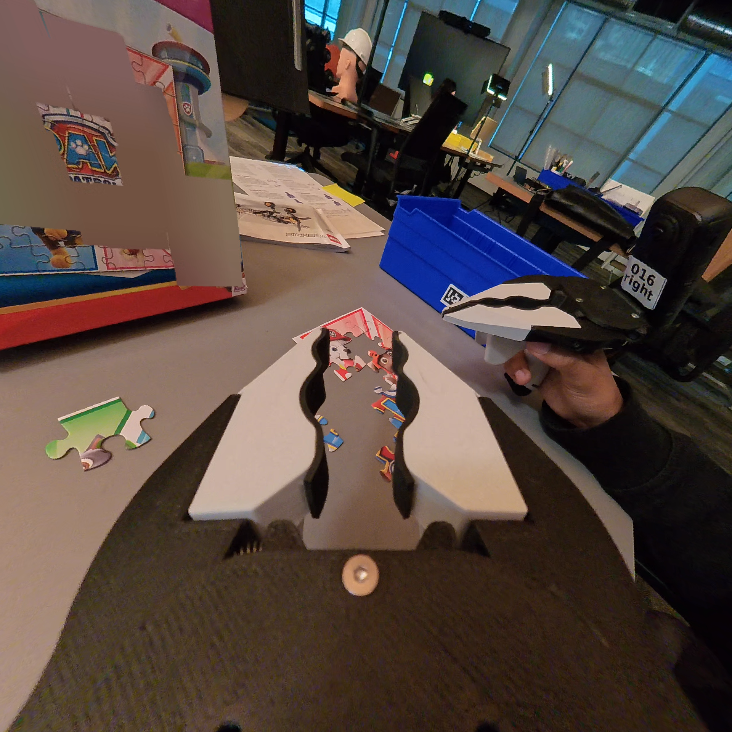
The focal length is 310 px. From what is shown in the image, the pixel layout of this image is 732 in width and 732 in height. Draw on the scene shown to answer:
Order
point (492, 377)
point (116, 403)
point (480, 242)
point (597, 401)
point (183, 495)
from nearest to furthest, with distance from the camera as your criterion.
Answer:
1. point (183, 495)
2. point (116, 403)
3. point (597, 401)
4. point (492, 377)
5. point (480, 242)

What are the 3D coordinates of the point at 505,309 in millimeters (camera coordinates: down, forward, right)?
(-45, 245, 111)

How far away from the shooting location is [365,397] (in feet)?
0.907

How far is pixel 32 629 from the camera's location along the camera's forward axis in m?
0.123

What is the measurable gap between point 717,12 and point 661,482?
20.386 ft

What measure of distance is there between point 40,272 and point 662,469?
1.593 ft

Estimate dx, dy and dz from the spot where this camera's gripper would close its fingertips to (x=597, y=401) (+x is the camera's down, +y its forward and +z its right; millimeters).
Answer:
(46, 125, 209)

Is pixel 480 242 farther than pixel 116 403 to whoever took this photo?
Yes

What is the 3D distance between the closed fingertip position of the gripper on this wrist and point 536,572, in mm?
115

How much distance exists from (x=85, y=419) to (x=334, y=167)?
13.072 ft

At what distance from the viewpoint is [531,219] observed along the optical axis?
139.3 centimetres

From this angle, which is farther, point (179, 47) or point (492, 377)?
point (492, 377)

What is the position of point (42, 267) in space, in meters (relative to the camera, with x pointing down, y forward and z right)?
(-0.058, 0.179, -0.188)

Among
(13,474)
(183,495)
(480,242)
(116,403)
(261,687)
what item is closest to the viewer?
(261,687)

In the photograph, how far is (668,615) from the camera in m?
0.321

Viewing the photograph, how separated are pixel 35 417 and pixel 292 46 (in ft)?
1.279

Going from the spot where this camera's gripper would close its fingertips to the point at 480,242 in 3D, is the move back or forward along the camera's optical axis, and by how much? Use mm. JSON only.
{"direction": "forward", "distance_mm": 400}

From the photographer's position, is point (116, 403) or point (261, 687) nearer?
point (261, 687)

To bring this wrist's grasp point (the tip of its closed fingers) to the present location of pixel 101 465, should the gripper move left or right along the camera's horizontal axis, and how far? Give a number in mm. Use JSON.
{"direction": "left", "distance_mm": 146}

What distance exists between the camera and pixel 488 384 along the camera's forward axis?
1.194 ft

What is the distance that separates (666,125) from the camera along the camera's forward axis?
15.290 feet

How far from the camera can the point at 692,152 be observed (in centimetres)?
452.8

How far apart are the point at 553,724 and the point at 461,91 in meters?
6.772

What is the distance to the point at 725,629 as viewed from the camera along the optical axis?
0.907ft

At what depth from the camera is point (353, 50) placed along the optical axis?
6.922 feet

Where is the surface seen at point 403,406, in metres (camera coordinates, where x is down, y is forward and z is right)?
(0.015, 0.110, 0.014)

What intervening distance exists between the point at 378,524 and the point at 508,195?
1.865m
